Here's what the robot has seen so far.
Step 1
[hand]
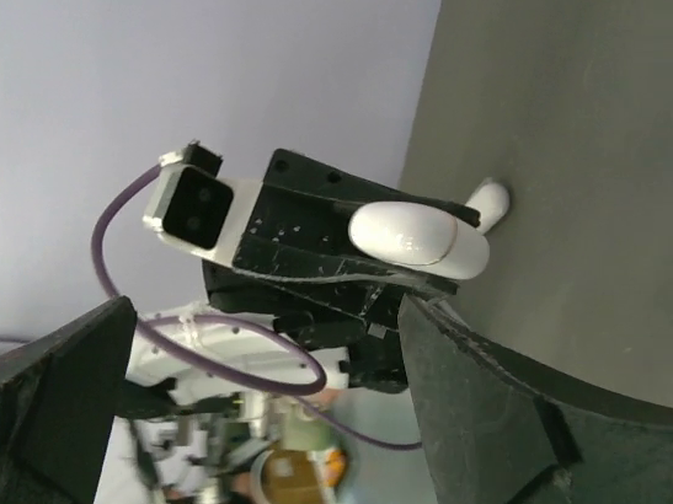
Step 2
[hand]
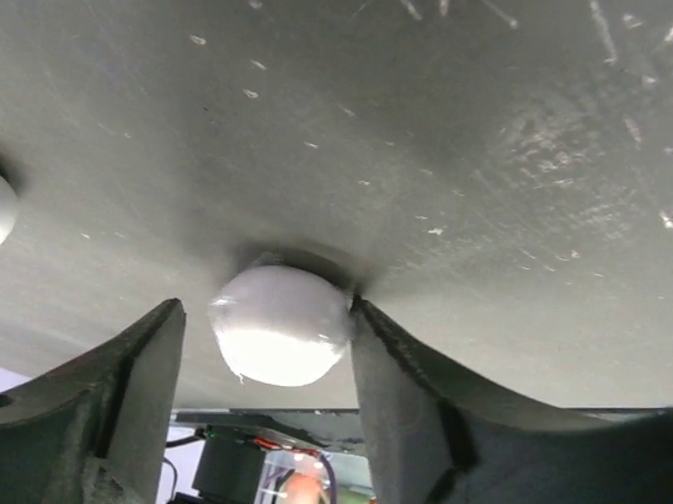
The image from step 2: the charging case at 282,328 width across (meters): 0.041
